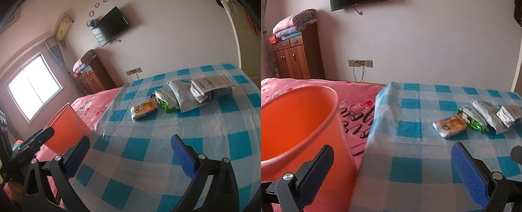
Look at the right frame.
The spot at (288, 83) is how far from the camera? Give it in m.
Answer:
around 0.950 m
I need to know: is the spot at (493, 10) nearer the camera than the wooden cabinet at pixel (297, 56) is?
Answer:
yes
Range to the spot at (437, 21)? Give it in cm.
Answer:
around 123.0 cm
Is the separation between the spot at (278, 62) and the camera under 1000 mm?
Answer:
no
